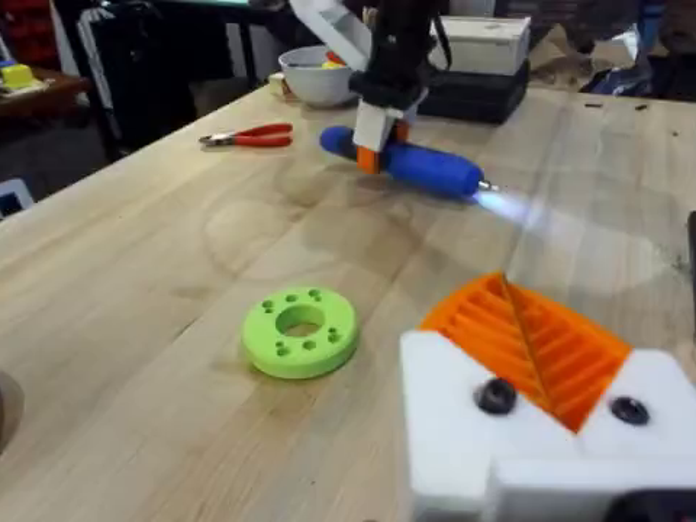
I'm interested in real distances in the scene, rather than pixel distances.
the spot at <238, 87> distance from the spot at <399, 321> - 238.3 centimeters
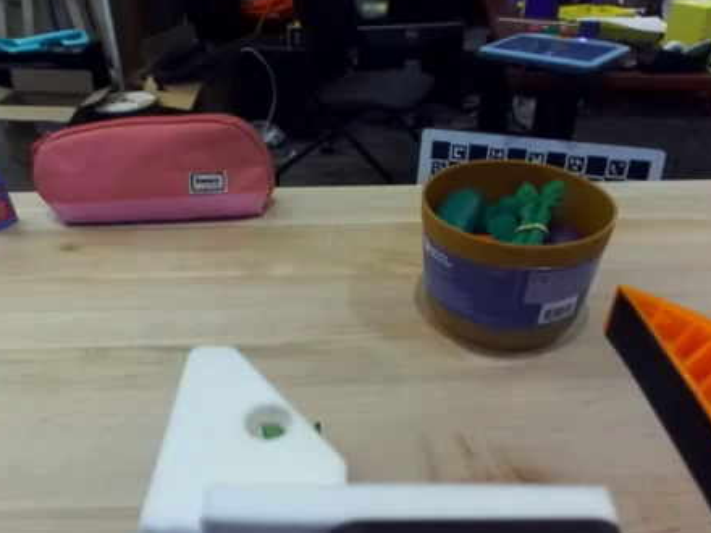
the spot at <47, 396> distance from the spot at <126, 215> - 24.6 centimeters
